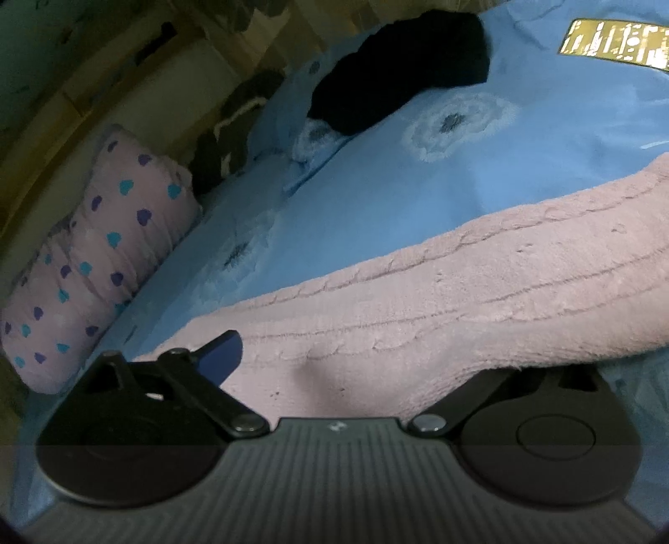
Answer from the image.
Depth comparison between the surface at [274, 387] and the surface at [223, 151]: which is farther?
The surface at [223, 151].
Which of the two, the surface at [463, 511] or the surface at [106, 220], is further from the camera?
The surface at [106, 220].
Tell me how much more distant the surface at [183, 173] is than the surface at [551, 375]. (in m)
About 0.721 m.
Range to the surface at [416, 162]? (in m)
About 0.271 m.
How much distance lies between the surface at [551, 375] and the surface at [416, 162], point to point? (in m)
About 0.239 m.
